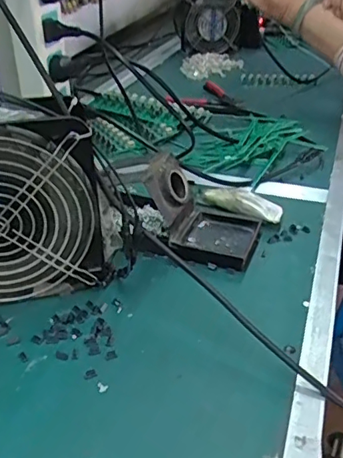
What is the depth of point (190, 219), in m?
0.458
